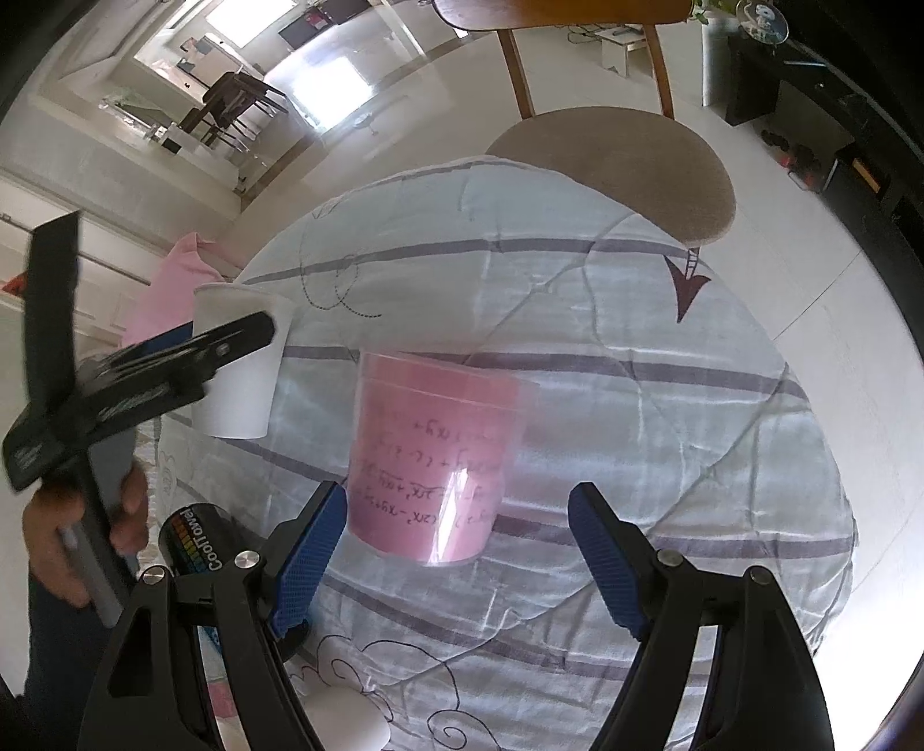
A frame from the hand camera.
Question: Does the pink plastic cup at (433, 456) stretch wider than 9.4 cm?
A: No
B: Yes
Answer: A: No

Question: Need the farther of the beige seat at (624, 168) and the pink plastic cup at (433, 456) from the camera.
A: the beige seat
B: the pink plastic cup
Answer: A: the beige seat

